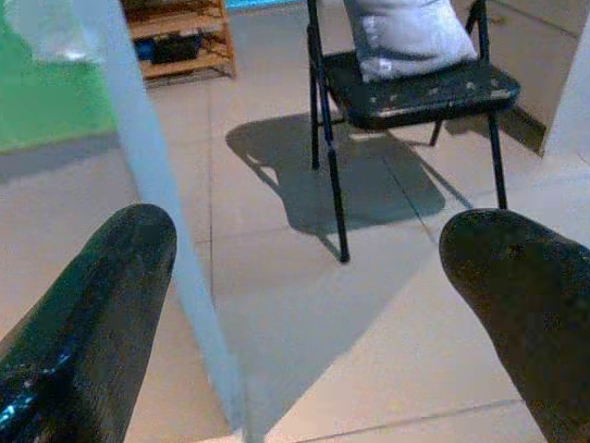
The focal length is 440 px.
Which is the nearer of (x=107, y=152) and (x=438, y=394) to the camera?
(x=107, y=152)

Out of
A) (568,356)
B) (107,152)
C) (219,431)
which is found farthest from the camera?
(219,431)

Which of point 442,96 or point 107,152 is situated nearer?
point 107,152

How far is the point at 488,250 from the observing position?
87 millimetres

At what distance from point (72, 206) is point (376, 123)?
62.0 centimetres

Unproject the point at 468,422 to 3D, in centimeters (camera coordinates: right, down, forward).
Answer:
(28.8, 33.4, 75.6)

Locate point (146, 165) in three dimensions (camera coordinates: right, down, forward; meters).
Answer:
(-0.141, -0.053, 0.413)

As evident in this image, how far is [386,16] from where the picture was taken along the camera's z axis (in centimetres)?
88.3

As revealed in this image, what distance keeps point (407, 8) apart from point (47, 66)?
2.589 ft

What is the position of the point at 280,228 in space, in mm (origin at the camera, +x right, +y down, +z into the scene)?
(-38, 16, 1132)

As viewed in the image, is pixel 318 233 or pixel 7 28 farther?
pixel 318 233

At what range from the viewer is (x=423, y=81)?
2.972ft

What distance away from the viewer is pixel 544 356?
0.08 m

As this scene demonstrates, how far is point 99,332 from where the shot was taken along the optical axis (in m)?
0.06

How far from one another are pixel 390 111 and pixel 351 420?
56.1 cm

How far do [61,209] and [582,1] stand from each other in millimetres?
1183

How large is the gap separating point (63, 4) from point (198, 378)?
44.7 centimetres

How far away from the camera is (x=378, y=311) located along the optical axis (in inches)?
36.28

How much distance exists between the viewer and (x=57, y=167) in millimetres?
332

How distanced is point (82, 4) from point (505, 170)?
3.911ft

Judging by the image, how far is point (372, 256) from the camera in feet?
3.38

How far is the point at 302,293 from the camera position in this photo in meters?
0.97

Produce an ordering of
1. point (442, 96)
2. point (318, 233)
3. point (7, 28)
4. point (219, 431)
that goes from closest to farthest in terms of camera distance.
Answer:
point (7, 28) → point (219, 431) → point (442, 96) → point (318, 233)
